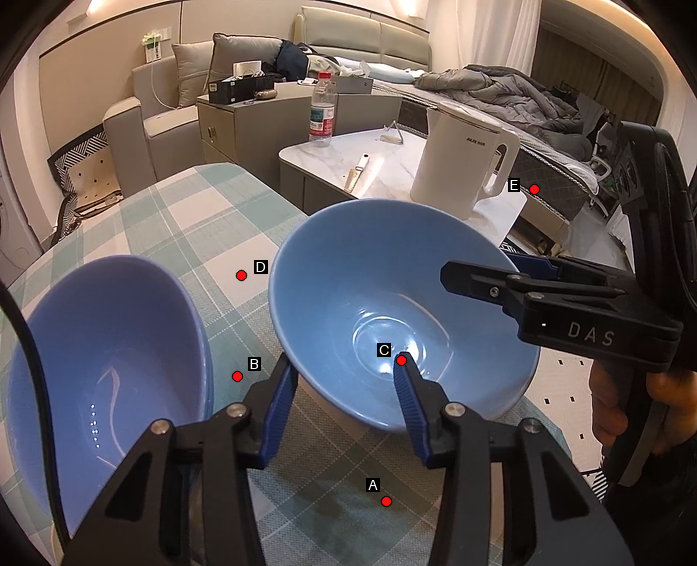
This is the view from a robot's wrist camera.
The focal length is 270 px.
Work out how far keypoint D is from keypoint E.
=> 1353 mm
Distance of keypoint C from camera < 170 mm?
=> Yes
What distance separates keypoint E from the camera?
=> 1003 mm
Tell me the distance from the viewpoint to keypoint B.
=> 183 mm
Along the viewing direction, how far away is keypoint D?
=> 245 mm
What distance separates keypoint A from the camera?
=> 136 mm
